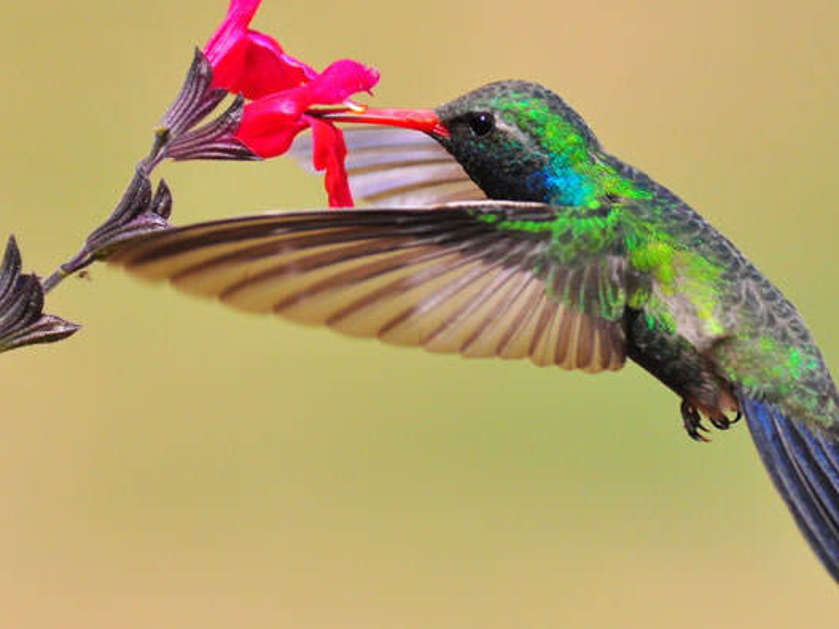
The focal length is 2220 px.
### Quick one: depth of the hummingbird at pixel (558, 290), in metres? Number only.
0.237

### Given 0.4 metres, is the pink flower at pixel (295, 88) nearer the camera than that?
Yes.

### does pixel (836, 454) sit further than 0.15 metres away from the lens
Yes.

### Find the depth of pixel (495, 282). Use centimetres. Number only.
23.3

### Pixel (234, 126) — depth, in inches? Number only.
8.8

